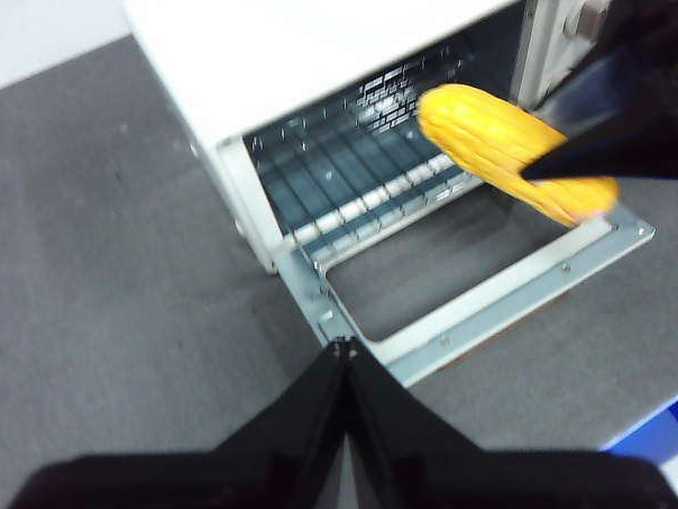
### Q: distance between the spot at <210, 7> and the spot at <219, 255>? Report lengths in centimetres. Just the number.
23.4

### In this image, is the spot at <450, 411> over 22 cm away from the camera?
yes

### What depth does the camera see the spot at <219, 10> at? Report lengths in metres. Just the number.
0.401

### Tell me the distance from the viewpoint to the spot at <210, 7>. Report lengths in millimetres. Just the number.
405

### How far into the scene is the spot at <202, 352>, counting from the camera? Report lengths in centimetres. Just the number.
47.6

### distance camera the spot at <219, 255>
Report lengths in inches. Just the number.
20.9

